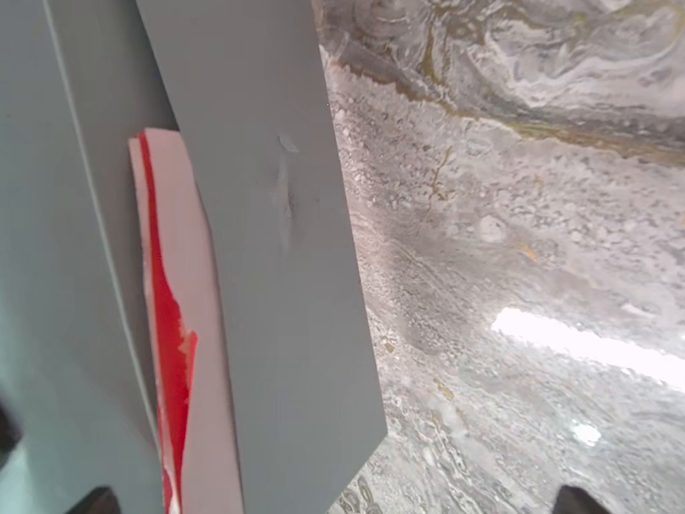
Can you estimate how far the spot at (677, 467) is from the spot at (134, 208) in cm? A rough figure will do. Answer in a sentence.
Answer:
The estimated distance from the spot at (677, 467) to the spot at (134, 208) is 19 cm.
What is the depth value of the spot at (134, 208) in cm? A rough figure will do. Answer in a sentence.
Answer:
The spot at (134, 208) lies at roughly 10 cm from the camera.
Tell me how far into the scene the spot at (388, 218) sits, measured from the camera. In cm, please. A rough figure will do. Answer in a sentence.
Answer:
The range from the camera to the spot at (388, 218) is 20 cm.
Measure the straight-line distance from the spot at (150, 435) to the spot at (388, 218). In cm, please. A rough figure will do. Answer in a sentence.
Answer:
A string stretched from the spot at (150, 435) to the spot at (388, 218) would measure 13 cm.
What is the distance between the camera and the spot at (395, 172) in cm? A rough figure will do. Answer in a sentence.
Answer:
From the lens, the spot at (395, 172) is about 19 cm away.
